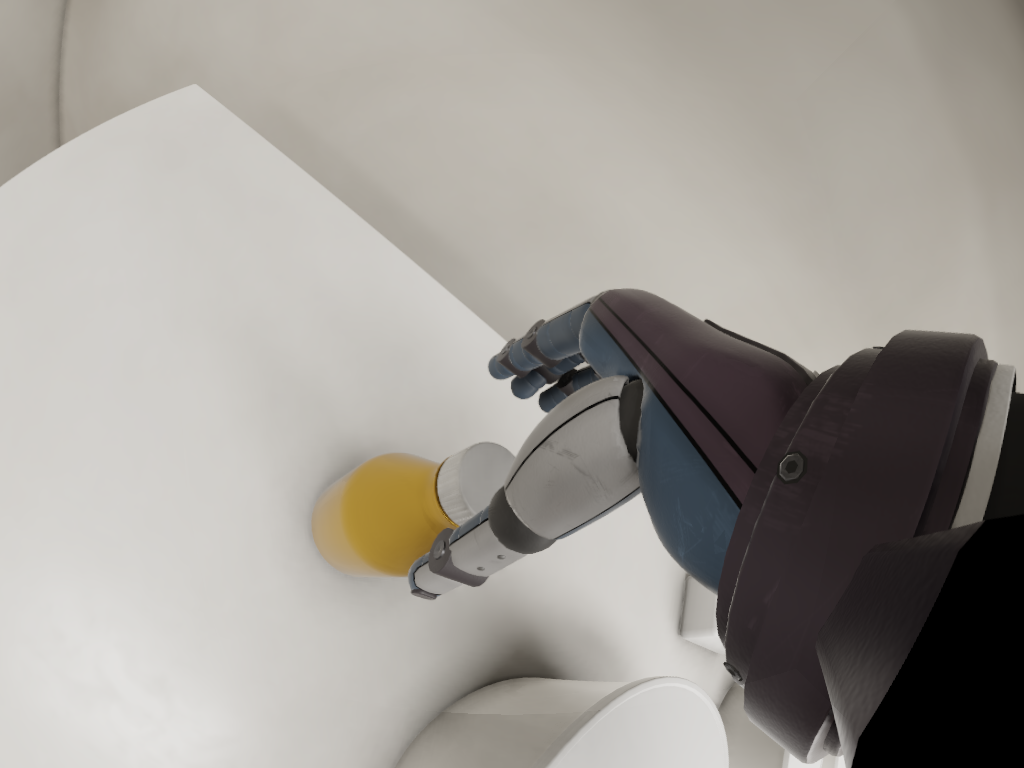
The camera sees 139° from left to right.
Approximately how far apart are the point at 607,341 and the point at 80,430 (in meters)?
0.30

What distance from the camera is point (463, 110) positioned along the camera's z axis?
17.97 inches

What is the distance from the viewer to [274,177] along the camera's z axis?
1.066 ft

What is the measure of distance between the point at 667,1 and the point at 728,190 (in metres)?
0.24

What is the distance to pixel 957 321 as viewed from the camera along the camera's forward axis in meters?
0.39

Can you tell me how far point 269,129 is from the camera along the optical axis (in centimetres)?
52.5

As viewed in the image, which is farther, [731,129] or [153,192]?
[731,129]

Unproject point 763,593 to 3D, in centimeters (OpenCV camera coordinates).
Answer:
(2.8, 2.3, 3.7)

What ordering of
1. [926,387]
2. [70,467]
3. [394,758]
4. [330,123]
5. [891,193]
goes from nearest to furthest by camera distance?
[926,387], [70,467], [394,758], [891,193], [330,123]

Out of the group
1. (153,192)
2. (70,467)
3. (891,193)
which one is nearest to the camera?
(70,467)

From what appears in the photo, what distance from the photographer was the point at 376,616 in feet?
0.81

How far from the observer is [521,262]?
1.979 feet

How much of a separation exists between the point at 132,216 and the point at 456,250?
461mm

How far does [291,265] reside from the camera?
0.31 metres

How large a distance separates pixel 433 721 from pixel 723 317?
60.1 cm

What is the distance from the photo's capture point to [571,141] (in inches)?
17.87

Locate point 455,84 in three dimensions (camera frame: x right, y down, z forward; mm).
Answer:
(-71, -375, 432)

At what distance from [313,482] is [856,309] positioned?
0.70 meters

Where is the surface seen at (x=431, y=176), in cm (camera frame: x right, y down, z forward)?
(-11.4, -29.3, 53.7)

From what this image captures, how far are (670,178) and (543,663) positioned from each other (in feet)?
1.78

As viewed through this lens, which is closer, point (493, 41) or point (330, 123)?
point (493, 41)

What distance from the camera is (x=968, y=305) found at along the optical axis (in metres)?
0.37

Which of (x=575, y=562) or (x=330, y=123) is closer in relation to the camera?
(x=575, y=562)
